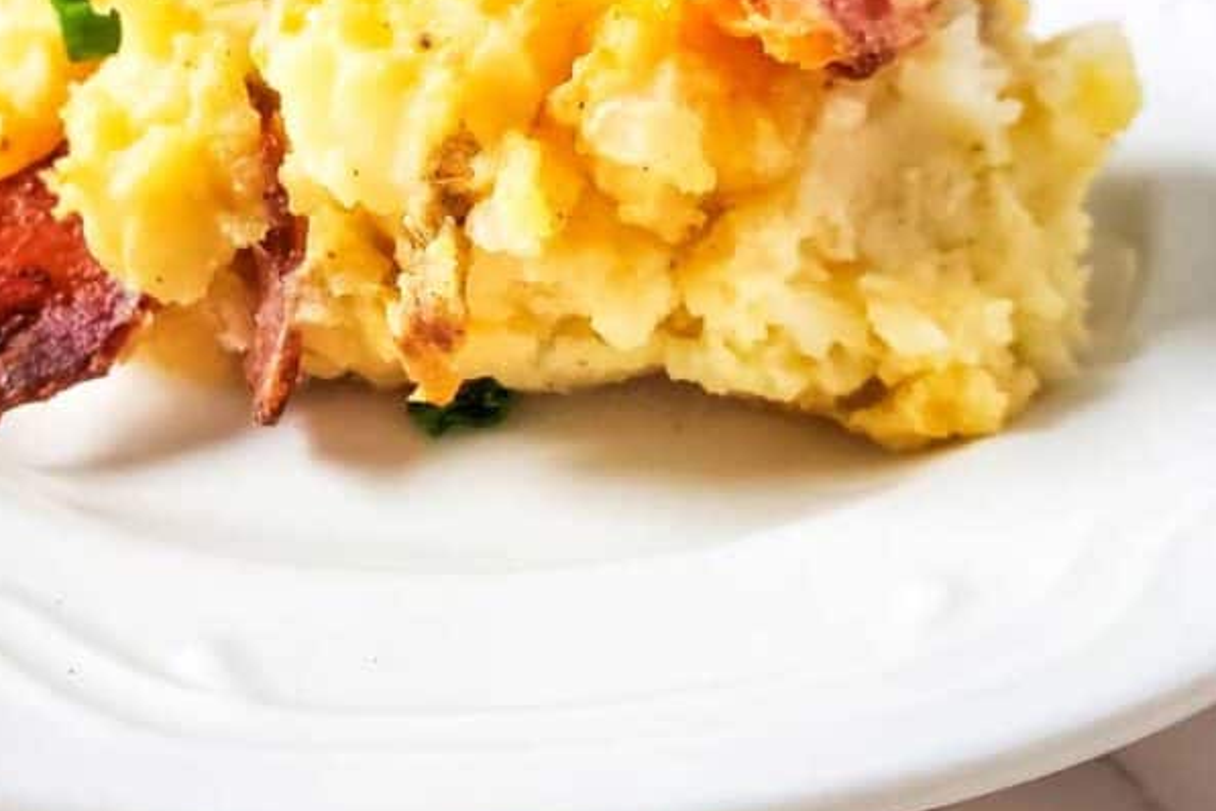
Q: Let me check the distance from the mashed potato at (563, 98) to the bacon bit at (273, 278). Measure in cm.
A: I get 3.5 centimetres.
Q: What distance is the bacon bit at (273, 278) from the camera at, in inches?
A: Maybe 11.9 inches.
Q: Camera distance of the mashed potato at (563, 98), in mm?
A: 291 millimetres.
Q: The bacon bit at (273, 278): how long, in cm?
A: Roughly 3.3 centimetres at its longest.
